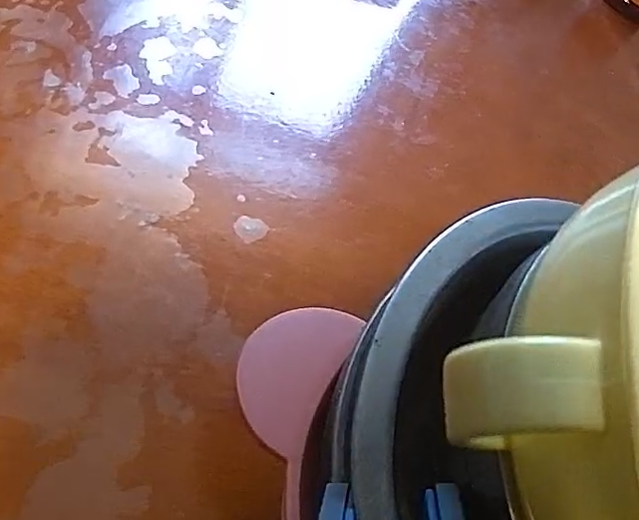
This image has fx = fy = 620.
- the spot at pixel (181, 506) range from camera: 15.8 cm
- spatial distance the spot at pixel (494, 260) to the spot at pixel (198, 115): 14.9 cm
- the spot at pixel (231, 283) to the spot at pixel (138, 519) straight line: 8.4 cm
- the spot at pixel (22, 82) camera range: 22.3 cm
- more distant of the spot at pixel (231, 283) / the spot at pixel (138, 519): the spot at pixel (231, 283)
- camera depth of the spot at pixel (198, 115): 24.4 cm
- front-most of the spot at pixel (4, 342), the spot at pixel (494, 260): the spot at pixel (494, 260)
